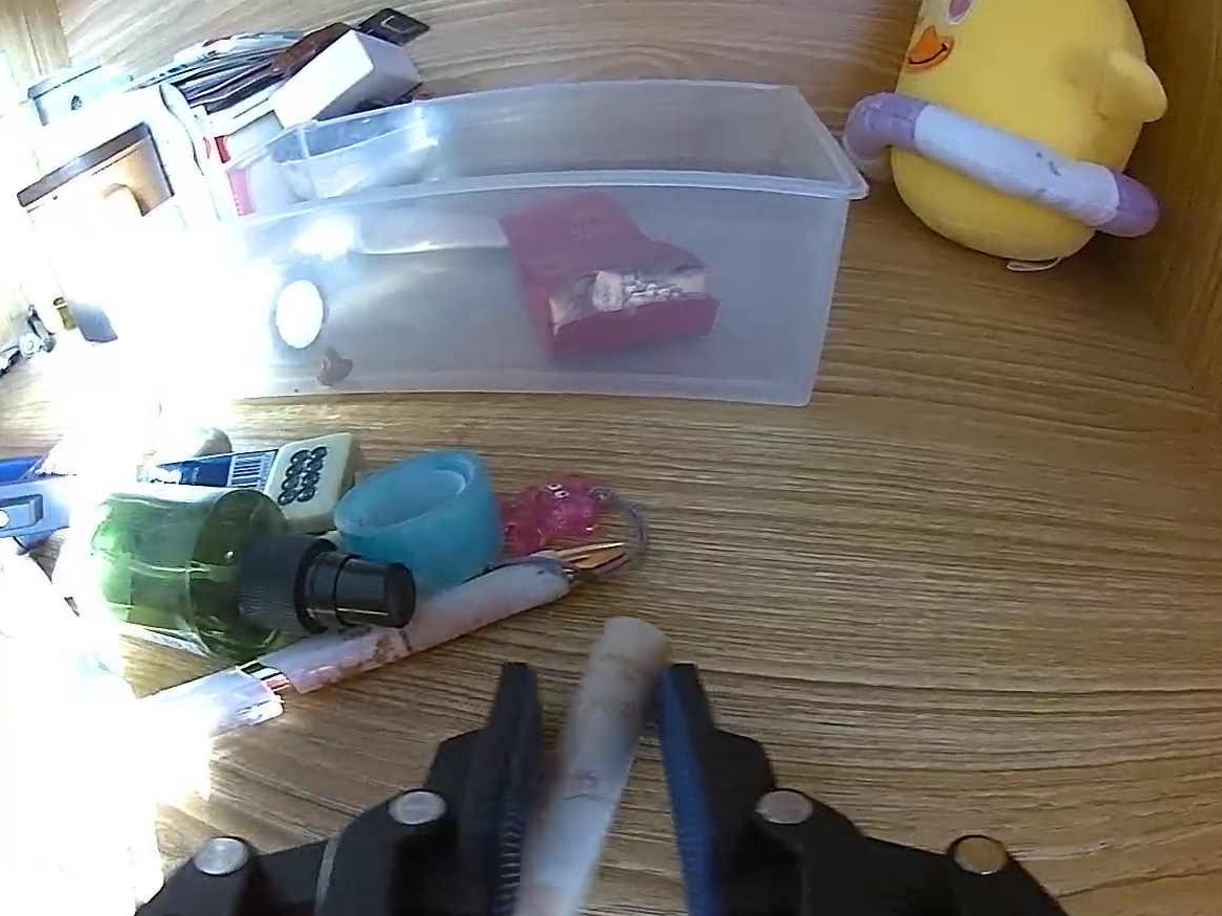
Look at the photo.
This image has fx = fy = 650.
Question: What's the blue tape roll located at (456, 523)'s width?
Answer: 3.5 centimeters

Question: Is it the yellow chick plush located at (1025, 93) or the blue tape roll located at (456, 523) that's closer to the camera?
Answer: the blue tape roll

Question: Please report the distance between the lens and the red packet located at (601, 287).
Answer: 16.9 centimeters

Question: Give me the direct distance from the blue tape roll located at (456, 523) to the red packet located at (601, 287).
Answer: 7.8 centimeters

